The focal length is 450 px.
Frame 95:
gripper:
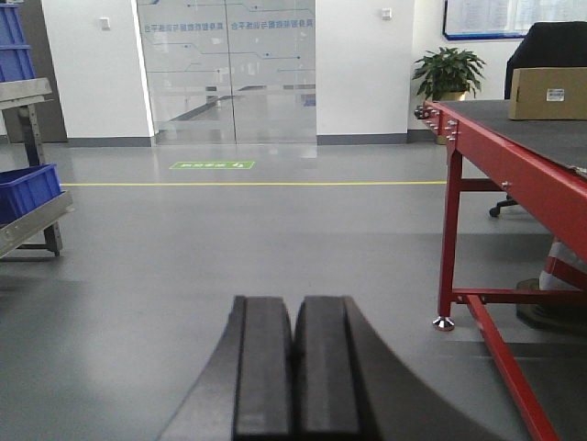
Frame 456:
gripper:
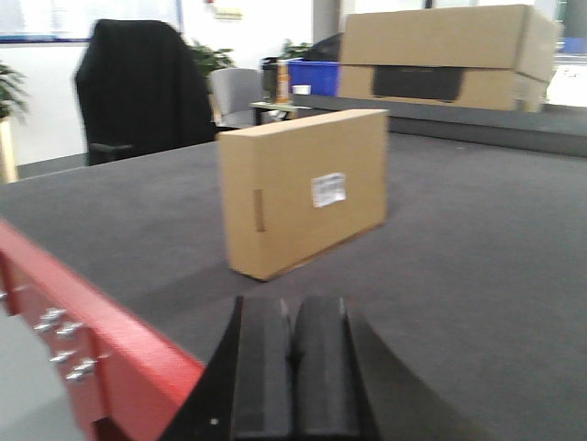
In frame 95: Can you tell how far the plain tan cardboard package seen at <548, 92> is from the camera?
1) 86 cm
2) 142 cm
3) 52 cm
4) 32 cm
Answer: 2
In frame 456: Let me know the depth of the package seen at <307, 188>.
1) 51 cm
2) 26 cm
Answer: 1
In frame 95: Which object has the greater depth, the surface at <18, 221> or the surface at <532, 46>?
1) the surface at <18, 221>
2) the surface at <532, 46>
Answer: 2
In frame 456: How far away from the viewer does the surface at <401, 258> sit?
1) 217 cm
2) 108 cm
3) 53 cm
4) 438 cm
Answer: 3
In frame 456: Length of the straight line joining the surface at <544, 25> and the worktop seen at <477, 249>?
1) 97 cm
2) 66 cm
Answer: 1
